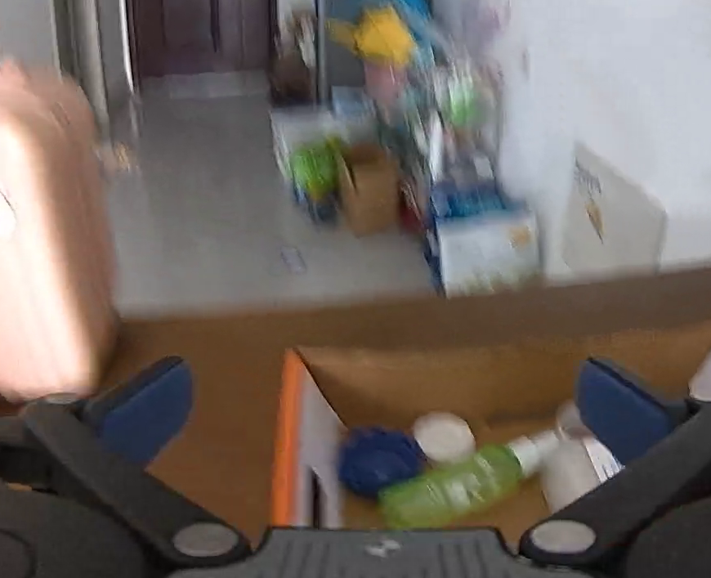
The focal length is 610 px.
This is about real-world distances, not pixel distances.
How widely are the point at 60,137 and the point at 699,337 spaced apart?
484 millimetres

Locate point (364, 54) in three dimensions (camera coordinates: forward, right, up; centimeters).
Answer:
(253.1, 3.5, 102.0)

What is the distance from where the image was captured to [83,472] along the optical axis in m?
0.07

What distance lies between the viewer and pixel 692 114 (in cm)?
97.2

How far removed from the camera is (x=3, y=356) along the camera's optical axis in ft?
1.35

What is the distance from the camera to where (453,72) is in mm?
1936

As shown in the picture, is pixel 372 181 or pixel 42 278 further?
pixel 372 181

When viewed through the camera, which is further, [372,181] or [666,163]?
[372,181]

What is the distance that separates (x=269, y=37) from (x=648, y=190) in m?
3.75

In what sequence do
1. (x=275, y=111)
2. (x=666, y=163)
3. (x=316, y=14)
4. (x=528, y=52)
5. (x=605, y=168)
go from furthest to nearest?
(x=275, y=111) → (x=316, y=14) → (x=528, y=52) → (x=605, y=168) → (x=666, y=163)

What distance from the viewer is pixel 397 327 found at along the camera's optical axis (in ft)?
1.79

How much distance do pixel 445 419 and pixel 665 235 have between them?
0.91 meters

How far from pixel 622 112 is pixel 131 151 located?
9.050ft

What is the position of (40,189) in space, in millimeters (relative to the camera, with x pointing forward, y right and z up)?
(355, -205, 59)

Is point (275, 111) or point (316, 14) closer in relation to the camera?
point (316, 14)

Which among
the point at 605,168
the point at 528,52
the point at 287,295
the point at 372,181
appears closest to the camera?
the point at 605,168

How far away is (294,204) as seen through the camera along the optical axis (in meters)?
2.59

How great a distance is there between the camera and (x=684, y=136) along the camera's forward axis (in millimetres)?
1011

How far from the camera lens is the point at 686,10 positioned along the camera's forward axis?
92.6cm

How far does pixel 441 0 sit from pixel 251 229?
4.327 feet

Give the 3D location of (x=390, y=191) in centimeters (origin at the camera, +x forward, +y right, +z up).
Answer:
(222.5, 12.7, 35.7)

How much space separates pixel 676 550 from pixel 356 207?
7.299ft

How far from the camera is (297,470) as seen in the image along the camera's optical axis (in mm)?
324
